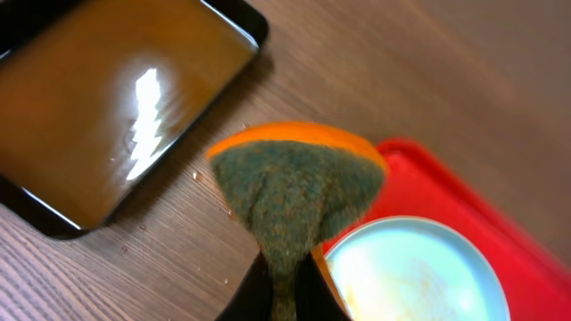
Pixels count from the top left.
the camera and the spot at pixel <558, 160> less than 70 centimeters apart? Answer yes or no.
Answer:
yes
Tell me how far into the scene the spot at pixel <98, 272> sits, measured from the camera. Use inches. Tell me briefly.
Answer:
In this image, the depth of the spot at pixel <98, 272> is roughly 9.6 inches.
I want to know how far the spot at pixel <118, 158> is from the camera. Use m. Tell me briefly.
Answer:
The depth of the spot at pixel <118, 158> is 0.265 meters.
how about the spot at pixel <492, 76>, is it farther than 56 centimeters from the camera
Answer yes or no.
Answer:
no
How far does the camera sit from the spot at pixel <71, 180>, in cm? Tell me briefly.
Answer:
The range from the camera to the spot at pixel <71, 180> is 25.2 centimeters.
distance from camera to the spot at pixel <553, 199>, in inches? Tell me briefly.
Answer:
The distance between the lens and the spot at pixel <553, 199> is 14.3 inches.
